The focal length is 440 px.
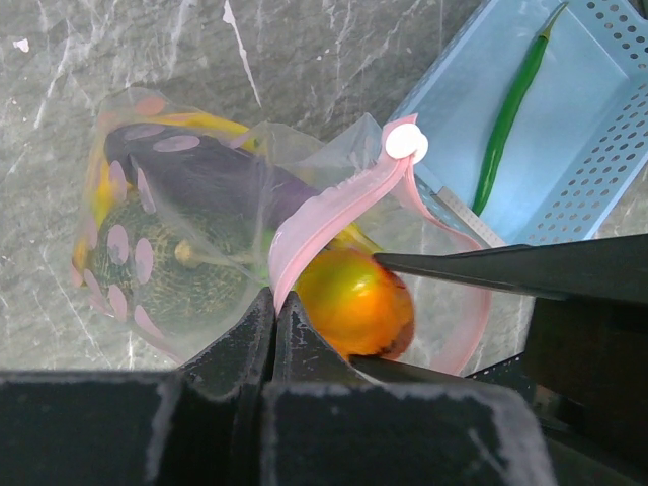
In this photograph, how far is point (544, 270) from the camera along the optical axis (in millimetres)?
152

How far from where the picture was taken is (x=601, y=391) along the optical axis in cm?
15.4

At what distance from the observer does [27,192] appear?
1.187 ft

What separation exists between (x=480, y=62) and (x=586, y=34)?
13.3 centimetres

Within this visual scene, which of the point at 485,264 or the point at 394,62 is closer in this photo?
the point at 485,264

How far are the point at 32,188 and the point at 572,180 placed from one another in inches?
20.71

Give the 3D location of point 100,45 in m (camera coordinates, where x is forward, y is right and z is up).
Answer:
(0.369, -0.195, 0.173)

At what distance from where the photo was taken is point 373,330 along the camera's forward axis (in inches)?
6.91

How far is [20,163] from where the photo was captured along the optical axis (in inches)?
14.13

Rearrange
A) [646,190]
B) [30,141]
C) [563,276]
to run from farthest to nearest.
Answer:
[646,190] > [30,141] > [563,276]

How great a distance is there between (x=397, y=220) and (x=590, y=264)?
1.017ft

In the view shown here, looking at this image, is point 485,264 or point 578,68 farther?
point 578,68

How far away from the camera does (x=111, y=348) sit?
38.7 centimetres

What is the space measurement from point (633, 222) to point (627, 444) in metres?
0.48

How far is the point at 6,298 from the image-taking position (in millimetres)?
362

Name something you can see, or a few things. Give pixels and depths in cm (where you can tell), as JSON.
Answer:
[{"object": "zipper", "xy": [327, 218], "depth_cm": 14.7}, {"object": "long green pod", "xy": [504, 122], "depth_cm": 45.8}, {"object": "netted melon", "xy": [145, 290]}, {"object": "blue basket", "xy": [580, 132], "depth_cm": 49.4}, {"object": "dark purple eggplant", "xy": [207, 177]}, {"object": "zip-top bag", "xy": [176, 233]}]

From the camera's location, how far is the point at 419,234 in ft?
1.50

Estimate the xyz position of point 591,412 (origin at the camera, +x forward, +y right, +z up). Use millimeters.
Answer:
(156, 93, -59)
